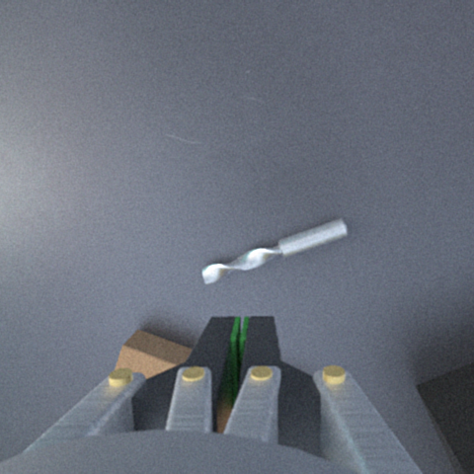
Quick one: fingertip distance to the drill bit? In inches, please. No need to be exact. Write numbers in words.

four inches

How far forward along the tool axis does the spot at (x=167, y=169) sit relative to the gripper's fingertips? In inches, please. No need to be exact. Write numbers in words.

five inches

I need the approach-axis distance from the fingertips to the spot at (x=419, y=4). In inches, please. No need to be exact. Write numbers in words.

five inches

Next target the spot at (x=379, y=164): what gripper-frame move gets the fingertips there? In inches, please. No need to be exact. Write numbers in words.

right: three inches, then up: two inches, then forward: five inches

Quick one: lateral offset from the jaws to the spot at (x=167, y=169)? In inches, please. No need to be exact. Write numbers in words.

left: two inches

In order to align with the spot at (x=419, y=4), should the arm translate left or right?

right

